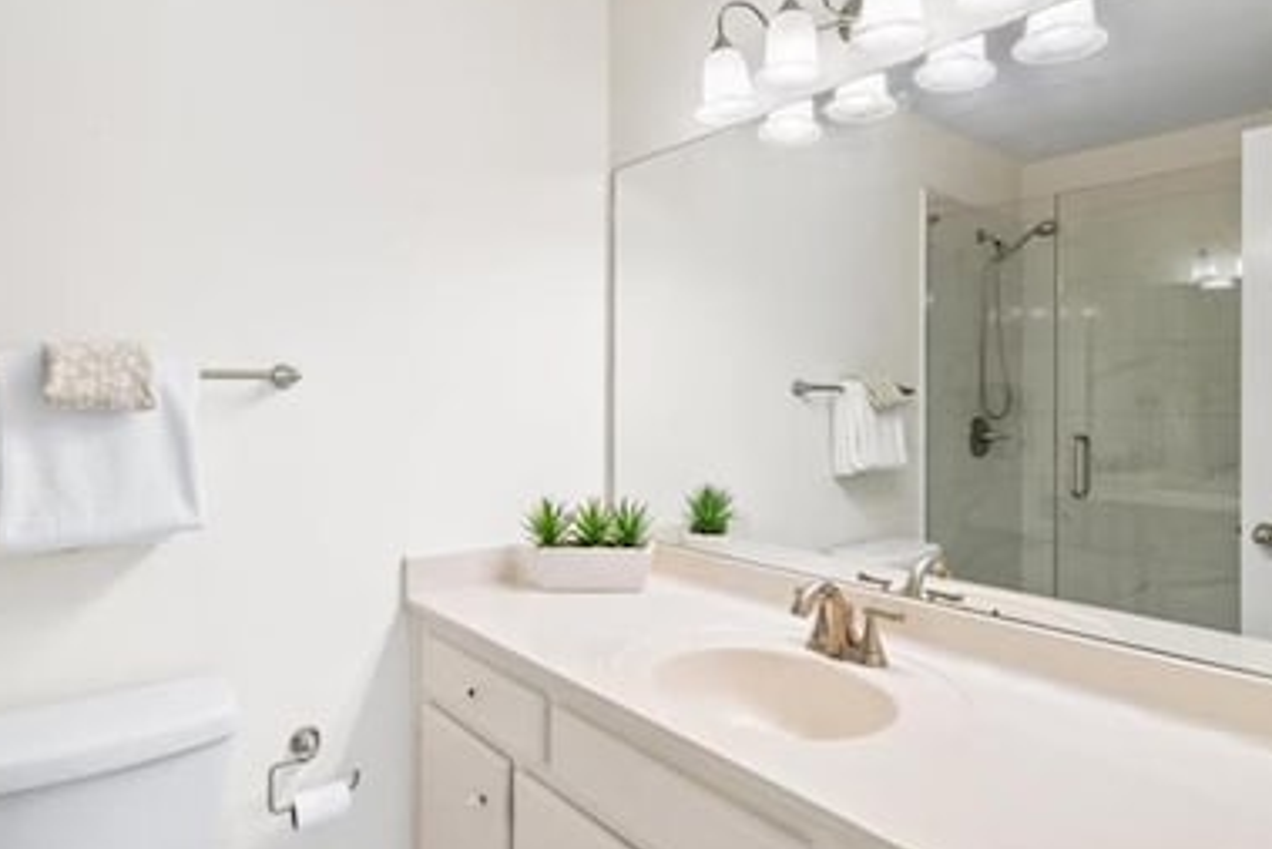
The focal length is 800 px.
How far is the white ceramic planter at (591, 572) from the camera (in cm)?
180.7
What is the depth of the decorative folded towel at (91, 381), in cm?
126.5
